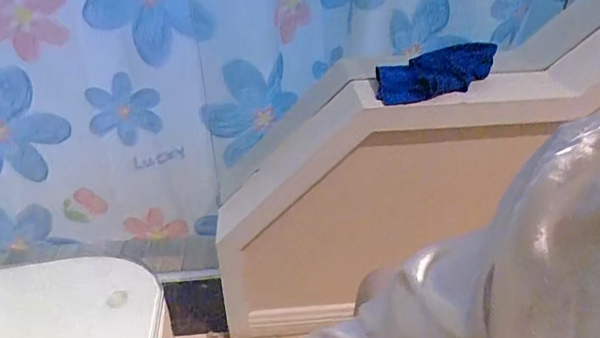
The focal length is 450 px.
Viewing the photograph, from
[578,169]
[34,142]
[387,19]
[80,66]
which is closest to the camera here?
[578,169]

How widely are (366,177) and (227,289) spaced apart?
0.42 metres

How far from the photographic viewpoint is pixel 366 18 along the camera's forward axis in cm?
107.0

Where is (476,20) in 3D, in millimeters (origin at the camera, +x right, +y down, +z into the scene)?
(469, -392, 1189)

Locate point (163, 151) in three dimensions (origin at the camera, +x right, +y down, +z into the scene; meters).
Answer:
(-0.321, -0.041, 1.056)

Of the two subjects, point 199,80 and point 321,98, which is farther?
point 321,98

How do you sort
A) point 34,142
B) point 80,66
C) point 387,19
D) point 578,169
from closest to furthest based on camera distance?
point 578,169
point 80,66
point 34,142
point 387,19

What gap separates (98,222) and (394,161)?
2.425ft

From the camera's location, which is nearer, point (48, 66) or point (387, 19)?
point (48, 66)

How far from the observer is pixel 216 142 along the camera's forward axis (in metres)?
1.06

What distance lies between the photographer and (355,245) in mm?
1047

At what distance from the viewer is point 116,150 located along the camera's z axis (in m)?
1.04

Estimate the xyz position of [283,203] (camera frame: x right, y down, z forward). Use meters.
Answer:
(-0.034, 0.071, 0.916)

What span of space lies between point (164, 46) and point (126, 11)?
96 millimetres

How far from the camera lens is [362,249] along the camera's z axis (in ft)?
3.48

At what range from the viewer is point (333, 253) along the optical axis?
104.6 cm

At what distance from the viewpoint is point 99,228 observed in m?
1.12

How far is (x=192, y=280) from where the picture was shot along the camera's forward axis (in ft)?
4.19

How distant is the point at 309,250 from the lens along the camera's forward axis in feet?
3.38

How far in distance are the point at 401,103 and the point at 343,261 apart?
1.485 ft

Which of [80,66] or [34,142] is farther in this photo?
[34,142]

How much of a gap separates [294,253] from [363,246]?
16.5cm

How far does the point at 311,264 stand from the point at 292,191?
0.794 feet
